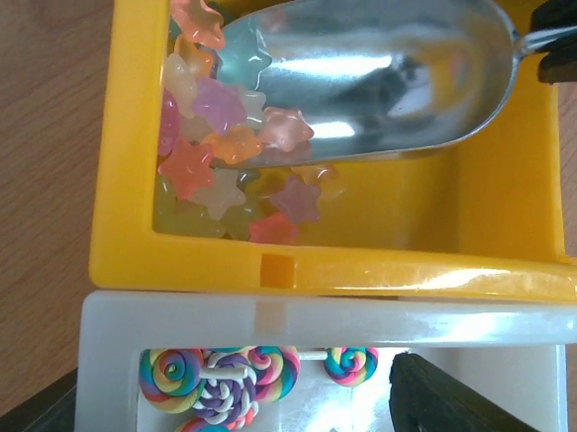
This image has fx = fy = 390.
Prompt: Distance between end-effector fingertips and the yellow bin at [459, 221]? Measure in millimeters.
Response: 136 mm

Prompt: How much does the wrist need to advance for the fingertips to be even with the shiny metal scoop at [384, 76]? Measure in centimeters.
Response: 7.3 cm

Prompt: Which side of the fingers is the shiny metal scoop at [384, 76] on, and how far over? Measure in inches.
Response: right by 1.7 in

